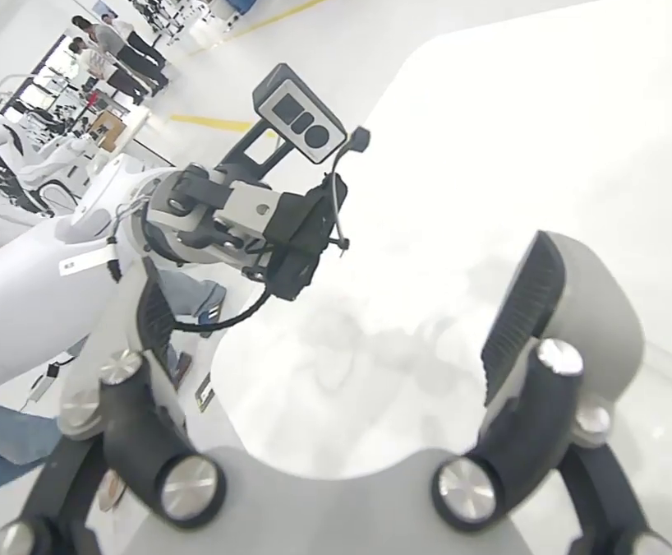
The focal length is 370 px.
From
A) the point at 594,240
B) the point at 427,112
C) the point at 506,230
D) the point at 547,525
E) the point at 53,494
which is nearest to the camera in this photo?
the point at 53,494

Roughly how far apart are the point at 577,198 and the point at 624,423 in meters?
0.167

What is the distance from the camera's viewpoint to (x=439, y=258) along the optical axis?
1.158 feet

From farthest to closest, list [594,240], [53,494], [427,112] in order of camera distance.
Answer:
[427,112] > [594,240] > [53,494]

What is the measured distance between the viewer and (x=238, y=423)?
0.426m

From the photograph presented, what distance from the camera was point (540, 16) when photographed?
411mm

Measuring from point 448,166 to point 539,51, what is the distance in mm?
173

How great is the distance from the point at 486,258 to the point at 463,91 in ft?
0.812

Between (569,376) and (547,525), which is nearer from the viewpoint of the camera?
(569,376)

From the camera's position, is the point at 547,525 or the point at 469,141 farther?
the point at 469,141

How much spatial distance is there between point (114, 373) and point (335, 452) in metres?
0.287

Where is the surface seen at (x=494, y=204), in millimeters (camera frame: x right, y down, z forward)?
(151, -72, 341)

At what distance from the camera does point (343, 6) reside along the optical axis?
2.701m

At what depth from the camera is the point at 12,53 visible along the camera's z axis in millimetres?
4694

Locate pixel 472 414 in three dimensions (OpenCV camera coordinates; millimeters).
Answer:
(98, 95, 278)

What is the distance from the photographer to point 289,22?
3.384 m

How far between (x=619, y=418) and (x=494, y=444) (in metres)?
0.216

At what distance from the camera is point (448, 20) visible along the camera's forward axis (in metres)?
1.738

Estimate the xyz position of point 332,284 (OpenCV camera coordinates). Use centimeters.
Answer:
(-0.4, 0.4, 42.6)

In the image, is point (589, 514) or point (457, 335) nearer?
point (589, 514)

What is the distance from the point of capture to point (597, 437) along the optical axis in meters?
0.075

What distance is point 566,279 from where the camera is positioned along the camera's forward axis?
8.0cm

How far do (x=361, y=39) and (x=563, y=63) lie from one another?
2370mm
